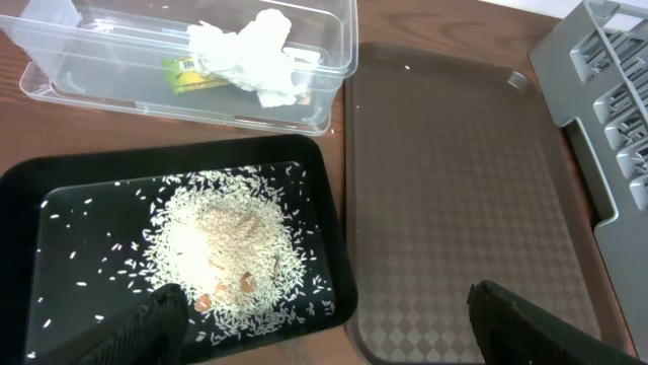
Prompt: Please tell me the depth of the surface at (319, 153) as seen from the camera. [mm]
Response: It's roughly 332 mm from the lens.

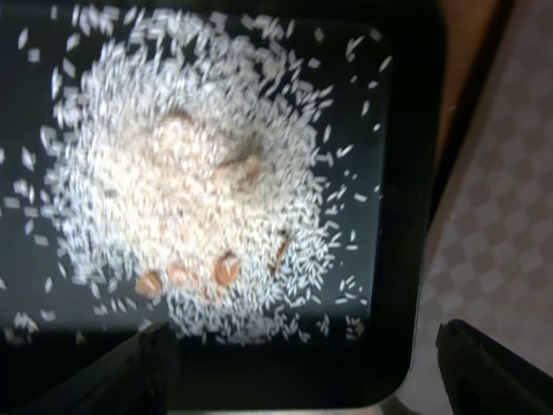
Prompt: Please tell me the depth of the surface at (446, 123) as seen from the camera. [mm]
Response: It's roughly 182 mm from the lens.

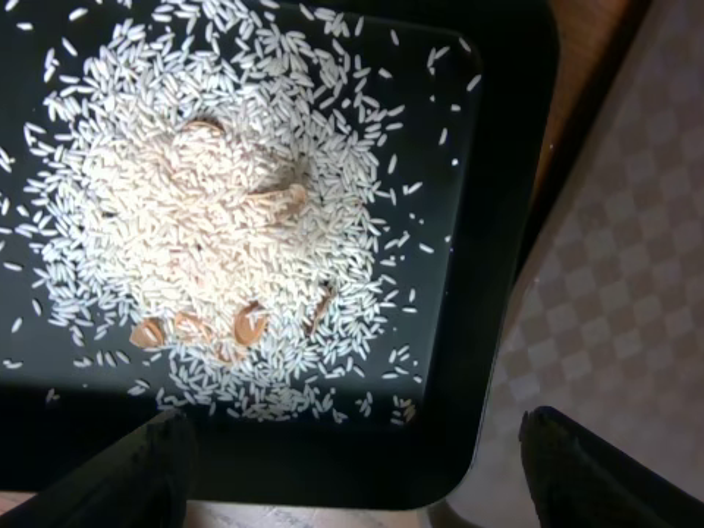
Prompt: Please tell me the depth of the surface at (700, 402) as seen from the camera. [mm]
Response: It's roughly 222 mm from the lens.

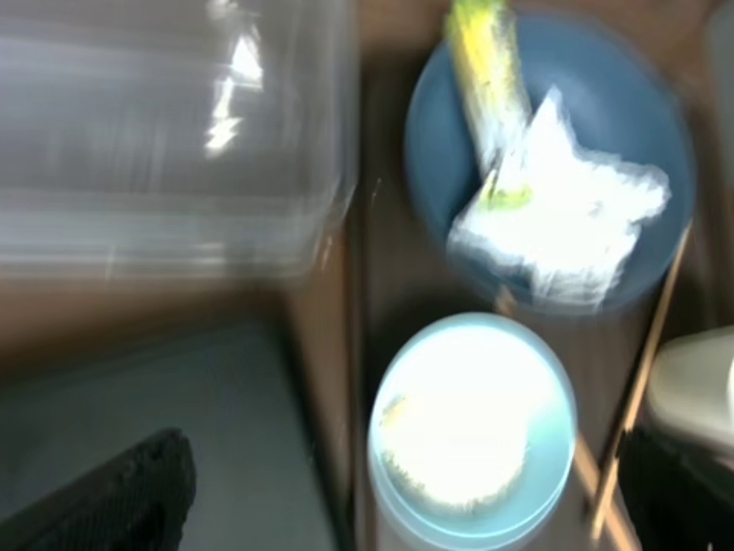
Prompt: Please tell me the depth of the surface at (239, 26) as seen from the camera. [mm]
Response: It's roughly 335 mm from the lens.

